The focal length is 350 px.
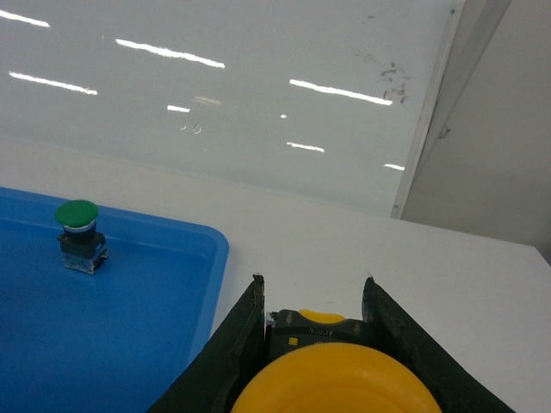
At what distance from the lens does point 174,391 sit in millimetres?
60

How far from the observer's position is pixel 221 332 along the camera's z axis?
74mm

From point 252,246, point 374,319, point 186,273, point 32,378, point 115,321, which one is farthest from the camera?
point 252,246

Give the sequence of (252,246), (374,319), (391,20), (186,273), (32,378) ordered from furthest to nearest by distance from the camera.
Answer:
(391,20) > (252,246) > (186,273) > (32,378) > (374,319)

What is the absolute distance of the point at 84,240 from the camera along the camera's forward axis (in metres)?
0.345

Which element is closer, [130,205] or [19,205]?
[19,205]

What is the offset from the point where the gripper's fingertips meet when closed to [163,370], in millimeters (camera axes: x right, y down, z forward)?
(-115, 121, 208)

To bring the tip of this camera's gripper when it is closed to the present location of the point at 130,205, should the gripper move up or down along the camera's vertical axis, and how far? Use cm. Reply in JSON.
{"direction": "up", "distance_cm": 3.2}

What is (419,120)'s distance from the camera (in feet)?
1.889

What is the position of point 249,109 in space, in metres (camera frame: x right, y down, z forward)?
(-0.051, -0.164, 0.553)

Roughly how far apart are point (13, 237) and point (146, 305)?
7.12 inches

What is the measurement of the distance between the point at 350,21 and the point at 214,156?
11.77 inches

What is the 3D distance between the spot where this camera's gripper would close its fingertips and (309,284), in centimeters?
33.8

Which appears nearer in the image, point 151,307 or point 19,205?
point 151,307

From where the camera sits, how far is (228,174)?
582mm

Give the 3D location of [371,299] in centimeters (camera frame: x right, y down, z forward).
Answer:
(2.3, 2.3, 8.8)

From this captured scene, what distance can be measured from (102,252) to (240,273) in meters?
0.155

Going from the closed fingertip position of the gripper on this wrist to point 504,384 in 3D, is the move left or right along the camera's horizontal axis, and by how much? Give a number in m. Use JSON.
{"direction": "right", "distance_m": 0.240}

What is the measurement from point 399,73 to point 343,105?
0.102 m

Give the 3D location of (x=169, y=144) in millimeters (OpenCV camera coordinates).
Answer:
(-184, -111, 565)

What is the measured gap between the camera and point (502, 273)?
0.538m

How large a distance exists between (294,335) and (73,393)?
0.287m

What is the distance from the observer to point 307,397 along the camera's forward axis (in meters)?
0.060

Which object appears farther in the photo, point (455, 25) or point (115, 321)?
point (455, 25)

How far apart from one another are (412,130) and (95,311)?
52.7cm

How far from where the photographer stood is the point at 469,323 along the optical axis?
44.0 centimetres

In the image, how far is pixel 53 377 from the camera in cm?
28.8
